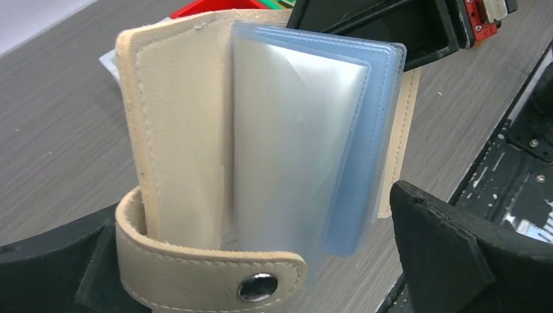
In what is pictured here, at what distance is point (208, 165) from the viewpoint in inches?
4.72

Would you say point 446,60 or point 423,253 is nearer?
point 423,253

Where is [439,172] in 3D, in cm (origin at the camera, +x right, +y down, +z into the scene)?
(22.9, 2.2, 48.8)

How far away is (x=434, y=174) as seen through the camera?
0.486 m

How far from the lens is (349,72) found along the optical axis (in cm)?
11.7

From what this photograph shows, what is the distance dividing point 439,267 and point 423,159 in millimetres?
431

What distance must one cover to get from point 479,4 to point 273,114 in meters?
0.078

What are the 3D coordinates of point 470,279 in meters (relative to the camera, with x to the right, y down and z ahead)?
(0.046, 0.029, 0.082)

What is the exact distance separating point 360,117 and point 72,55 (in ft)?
2.058

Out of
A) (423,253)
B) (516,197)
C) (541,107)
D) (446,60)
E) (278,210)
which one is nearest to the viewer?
(423,253)

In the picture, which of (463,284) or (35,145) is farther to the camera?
(35,145)

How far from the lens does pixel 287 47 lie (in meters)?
0.123

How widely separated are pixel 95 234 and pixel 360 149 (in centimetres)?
8.5

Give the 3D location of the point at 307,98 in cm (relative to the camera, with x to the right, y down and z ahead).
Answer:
(1.1, -2.0, 12.1)

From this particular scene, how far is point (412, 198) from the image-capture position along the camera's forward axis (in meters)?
0.121

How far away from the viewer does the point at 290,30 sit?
0.127 m

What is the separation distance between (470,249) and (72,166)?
0.536m

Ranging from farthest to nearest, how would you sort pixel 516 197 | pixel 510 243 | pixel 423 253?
1. pixel 516 197
2. pixel 423 253
3. pixel 510 243

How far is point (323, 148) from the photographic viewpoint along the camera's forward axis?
124 mm

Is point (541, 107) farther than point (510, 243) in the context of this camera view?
Yes

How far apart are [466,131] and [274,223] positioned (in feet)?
1.581

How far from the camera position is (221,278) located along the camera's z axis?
0.077m

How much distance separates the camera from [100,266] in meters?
0.088
